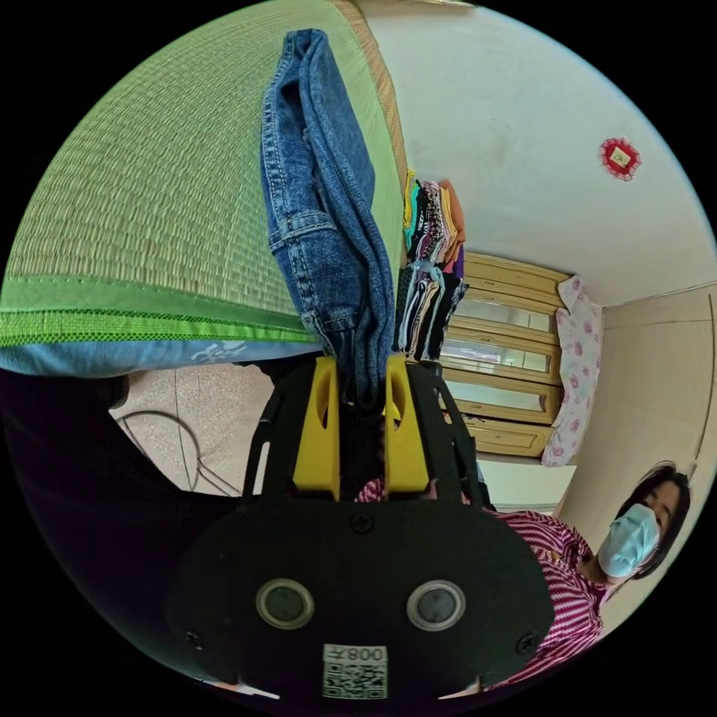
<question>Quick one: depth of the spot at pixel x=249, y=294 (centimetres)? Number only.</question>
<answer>15.5</answer>
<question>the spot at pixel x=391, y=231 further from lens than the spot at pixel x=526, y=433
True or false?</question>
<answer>False</answer>
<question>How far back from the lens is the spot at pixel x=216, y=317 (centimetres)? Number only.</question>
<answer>12.9</answer>
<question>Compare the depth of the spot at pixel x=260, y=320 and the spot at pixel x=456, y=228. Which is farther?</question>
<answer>spot at pixel x=456, y=228</answer>
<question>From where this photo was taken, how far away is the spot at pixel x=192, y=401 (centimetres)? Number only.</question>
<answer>56.6</answer>
